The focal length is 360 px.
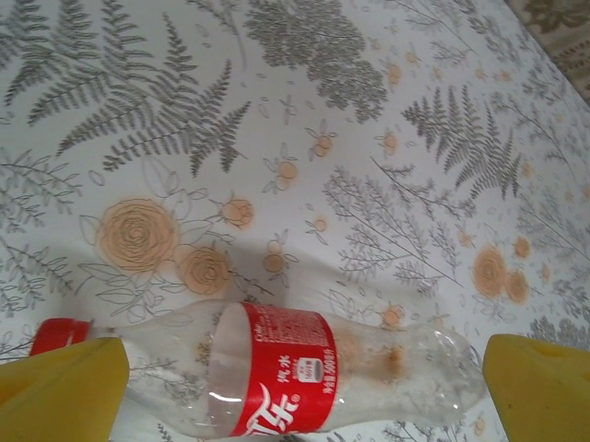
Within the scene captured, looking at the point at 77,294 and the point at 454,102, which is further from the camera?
the point at 454,102

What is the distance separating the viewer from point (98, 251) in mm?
183

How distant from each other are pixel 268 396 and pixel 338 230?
4.98 inches

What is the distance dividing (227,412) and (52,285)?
104 millimetres

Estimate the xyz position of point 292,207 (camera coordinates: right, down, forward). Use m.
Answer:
(-0.004, -0.009, 0.236)

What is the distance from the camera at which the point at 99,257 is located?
183mm

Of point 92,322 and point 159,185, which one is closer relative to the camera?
point 92,322

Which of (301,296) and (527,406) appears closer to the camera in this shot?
(527,406)

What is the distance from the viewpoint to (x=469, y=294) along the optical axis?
1.009 ft

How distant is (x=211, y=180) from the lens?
0.213 m

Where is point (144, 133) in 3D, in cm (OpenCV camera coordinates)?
(-8.5, -4.9, 19.8)

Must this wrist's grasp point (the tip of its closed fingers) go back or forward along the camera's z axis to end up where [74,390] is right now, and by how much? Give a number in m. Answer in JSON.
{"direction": "back", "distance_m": 0.020}

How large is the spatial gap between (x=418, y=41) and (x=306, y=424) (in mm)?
302

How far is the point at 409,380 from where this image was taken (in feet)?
0.882

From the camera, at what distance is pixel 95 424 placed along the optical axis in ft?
0.267

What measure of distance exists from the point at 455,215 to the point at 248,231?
0.617ft

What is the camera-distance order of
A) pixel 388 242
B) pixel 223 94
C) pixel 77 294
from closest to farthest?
pixel 77 294 → pixel 223 94 → pixel 388 242

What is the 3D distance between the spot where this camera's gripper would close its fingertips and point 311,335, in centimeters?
8.3

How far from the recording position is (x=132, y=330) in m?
0.187

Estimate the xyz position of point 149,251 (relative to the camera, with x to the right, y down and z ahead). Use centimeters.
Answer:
(-8.0, 1.6, 19.4)

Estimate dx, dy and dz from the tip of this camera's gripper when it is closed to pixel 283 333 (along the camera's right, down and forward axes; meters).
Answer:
(-0.009, 0.018, 0.073)

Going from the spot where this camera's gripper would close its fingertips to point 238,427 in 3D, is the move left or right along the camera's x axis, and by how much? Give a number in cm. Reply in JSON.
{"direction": "left", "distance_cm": 2.7}

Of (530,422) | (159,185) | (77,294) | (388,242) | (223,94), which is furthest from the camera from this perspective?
(388,242)

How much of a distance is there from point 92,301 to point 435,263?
243 mm

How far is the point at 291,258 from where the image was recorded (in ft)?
0.764

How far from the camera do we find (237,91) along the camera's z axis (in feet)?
0.740

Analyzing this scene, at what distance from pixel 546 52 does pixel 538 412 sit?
0.472 metres
